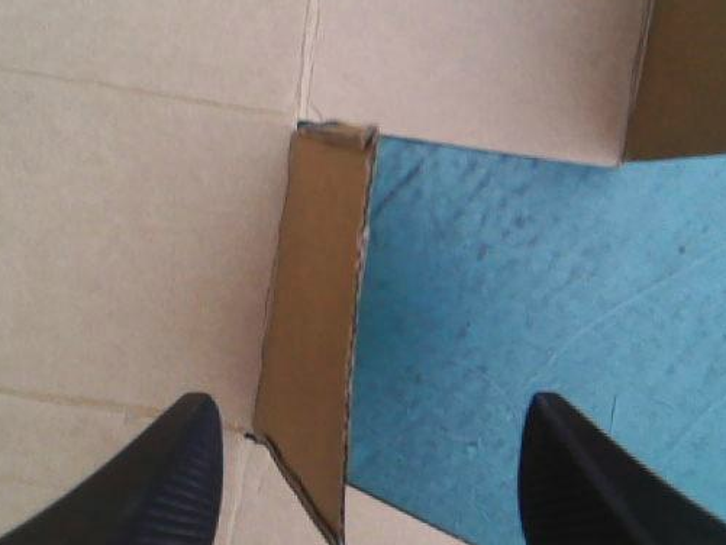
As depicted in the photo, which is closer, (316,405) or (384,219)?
(316,405)

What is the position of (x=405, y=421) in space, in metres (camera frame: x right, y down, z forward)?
(0.014, 0.048, 0.234)

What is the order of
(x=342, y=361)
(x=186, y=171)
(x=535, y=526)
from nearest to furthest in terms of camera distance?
(x=535, y=526), (x=342, y=361), (x=186, y=171)

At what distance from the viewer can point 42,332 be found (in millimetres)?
230

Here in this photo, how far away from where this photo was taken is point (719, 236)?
0.23 meters

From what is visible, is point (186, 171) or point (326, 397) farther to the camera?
point (186, 171)

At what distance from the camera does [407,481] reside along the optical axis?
236 mm

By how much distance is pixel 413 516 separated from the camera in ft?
0.78

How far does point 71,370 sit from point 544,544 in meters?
0.17

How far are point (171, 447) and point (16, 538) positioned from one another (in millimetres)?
24

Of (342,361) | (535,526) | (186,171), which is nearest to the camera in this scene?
(535,526)

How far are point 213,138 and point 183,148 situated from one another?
1.0cm

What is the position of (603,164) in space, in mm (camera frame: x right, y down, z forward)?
(76, -34, 226)

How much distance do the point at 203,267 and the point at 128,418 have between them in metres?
0.06

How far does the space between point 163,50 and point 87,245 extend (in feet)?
0.22

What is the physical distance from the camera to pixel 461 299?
230 mm

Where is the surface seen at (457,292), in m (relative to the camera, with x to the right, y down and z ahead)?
(0.030, 0.006, 0.230)

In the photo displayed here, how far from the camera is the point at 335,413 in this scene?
0.510 feet

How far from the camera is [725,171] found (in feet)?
0.74

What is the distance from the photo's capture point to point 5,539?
0.253 ft

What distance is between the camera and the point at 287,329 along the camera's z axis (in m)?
0.20

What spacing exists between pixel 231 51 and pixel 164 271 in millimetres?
72
